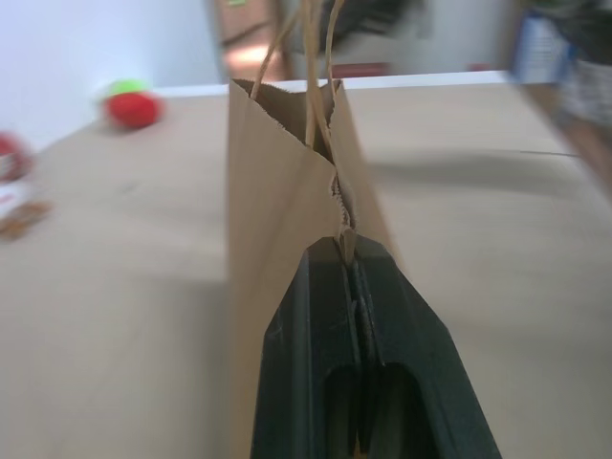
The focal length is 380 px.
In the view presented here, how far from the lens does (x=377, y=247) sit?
0.08m

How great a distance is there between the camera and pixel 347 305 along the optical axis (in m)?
0.07

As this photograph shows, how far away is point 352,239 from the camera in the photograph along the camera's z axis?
0.08 meters

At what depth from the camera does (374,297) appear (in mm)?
67

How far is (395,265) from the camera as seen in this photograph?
0.07 metres

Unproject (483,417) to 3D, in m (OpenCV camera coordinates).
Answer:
(0.026, 0.028, 0.056)

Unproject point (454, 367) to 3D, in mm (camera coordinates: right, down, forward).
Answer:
(24, 22, 60)

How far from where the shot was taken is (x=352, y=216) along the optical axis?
0.279ft

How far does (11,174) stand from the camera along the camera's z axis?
1.616 feet

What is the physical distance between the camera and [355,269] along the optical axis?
0.237 ft

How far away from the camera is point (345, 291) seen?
0.07m
